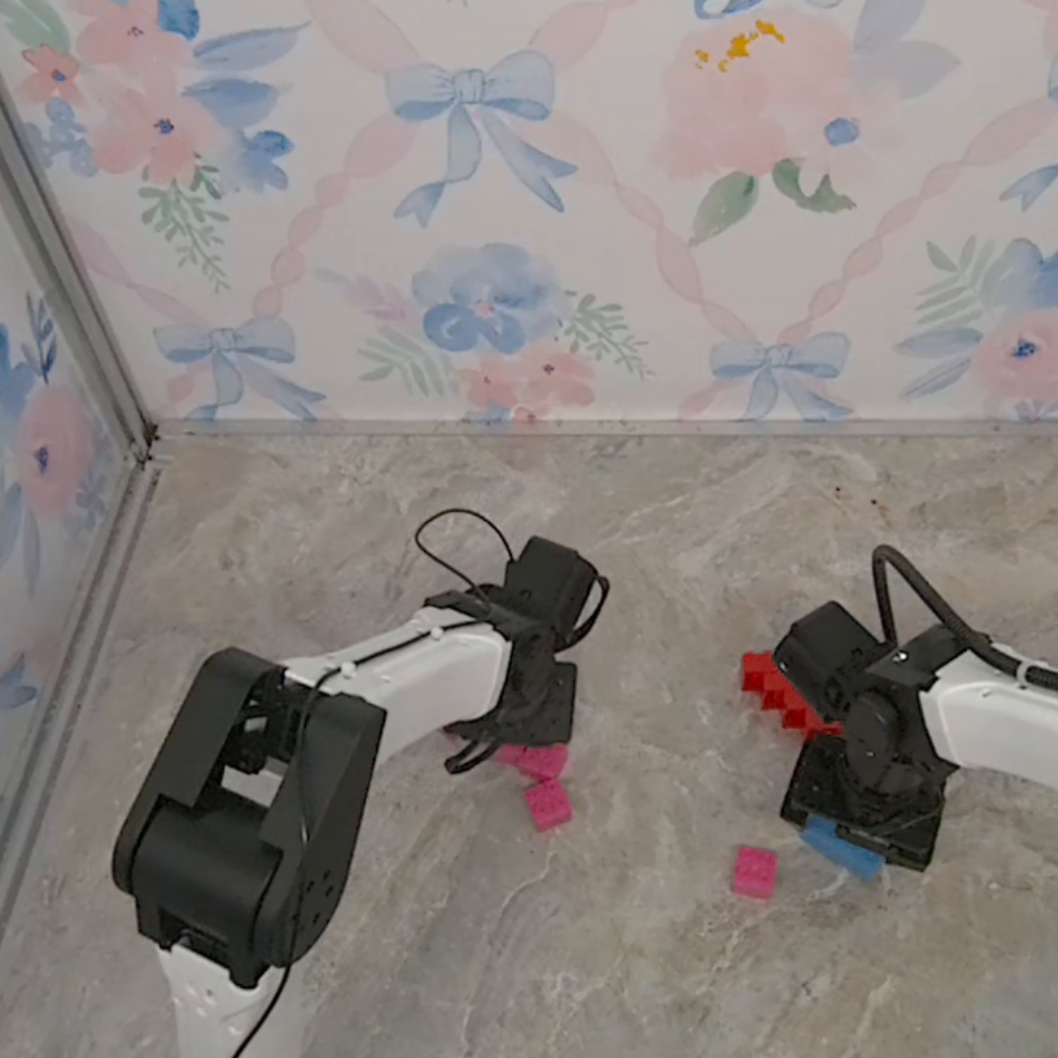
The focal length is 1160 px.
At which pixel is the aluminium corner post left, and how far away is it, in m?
(115, 375), 1.183 m
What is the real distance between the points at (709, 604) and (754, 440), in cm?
22.8
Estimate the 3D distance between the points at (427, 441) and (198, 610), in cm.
29.0
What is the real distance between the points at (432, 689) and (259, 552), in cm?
59.3
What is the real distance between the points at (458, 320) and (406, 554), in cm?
24.2
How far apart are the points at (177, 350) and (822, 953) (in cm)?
85.5
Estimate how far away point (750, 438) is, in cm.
123.5
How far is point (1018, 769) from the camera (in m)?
0.64
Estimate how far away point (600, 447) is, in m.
1.22
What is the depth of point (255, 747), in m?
0.57
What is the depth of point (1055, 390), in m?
1.23
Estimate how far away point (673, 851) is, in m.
0.94
